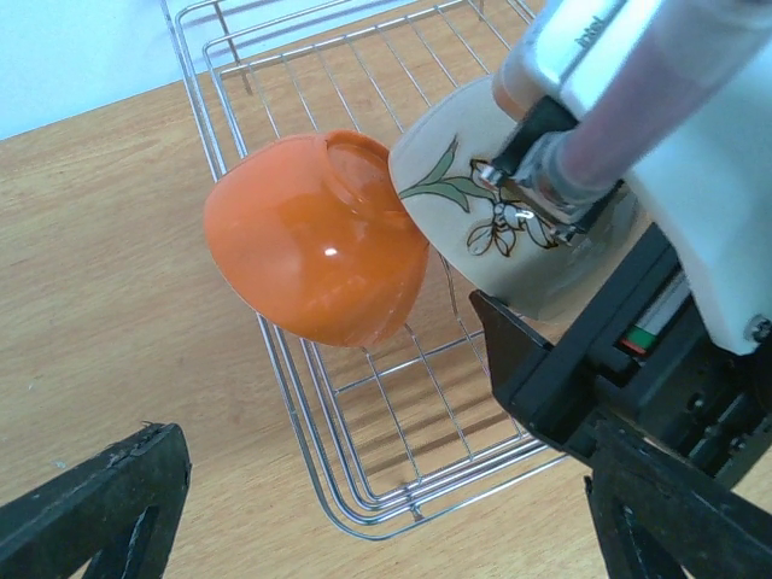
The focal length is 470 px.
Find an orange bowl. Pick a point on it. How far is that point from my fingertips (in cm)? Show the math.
Where the fingertips would meet: at (385, 453), depth: about 9.5 cm
Orange bowl: at (311, 235), depth: about 19.7 cm
Ahead = object depth - fingertip depth = 19.7 - 9.5 = 10.2 cm
Right of the fingertips: about -3.0 cm
Down from the fingertips: about -5.5 cm
Distance = sqrt(ahead^2 + right^2 + down^2) = sqrt(10.2^2 + (-3.0)^2 + (-5.5)^2) = 12.0 cm
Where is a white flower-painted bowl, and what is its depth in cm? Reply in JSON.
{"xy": [504, 252], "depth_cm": 17.6}
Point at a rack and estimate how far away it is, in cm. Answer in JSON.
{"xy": [368, 75], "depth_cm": 42.4}
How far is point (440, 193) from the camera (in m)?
0.180
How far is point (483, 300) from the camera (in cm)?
18.1
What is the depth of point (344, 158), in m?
0.213
